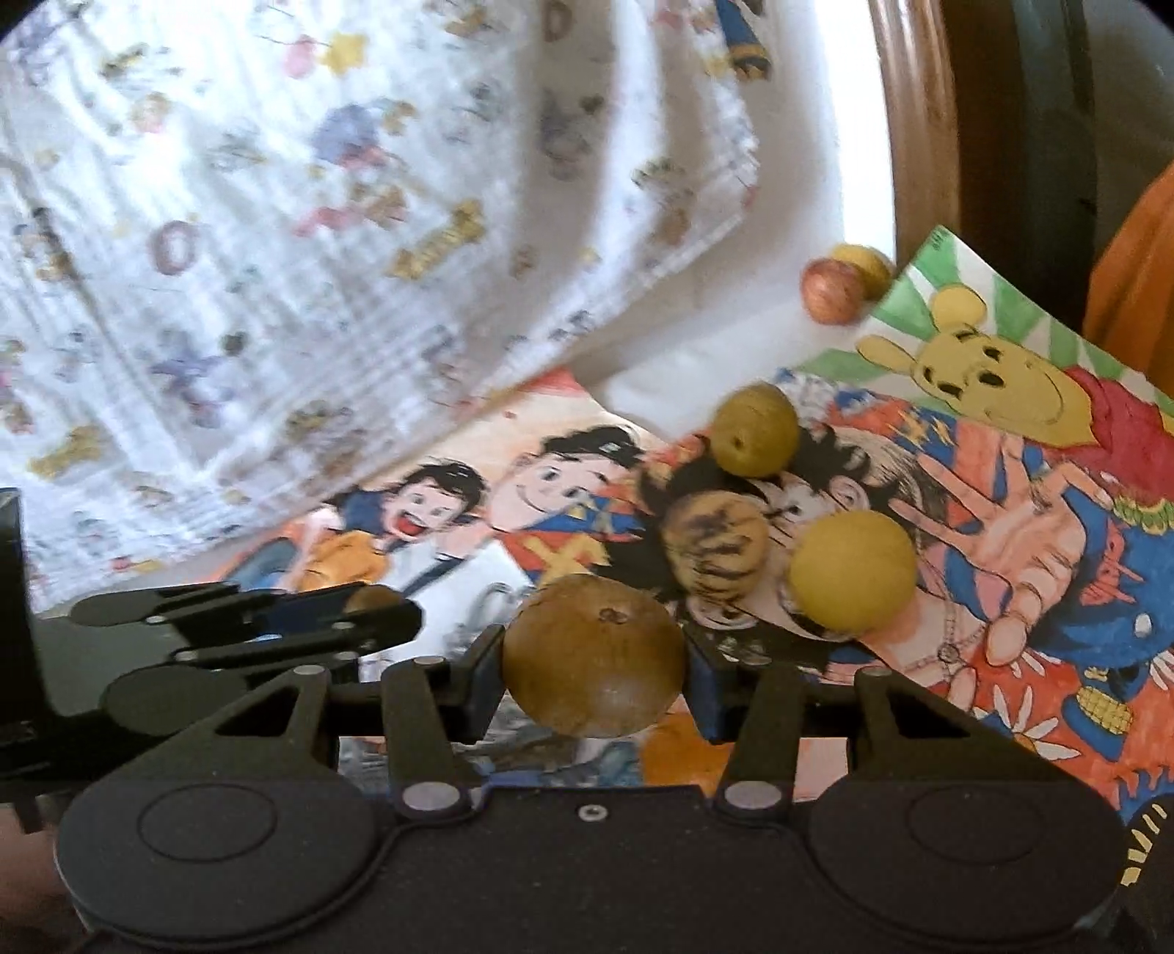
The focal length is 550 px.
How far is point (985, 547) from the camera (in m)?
0.241
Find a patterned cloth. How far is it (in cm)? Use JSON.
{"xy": [295, 233], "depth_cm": 26.4}
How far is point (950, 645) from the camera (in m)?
0.213
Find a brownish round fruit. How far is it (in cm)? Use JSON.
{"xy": [593, 657], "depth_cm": 11.7}
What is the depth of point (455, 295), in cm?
33.5
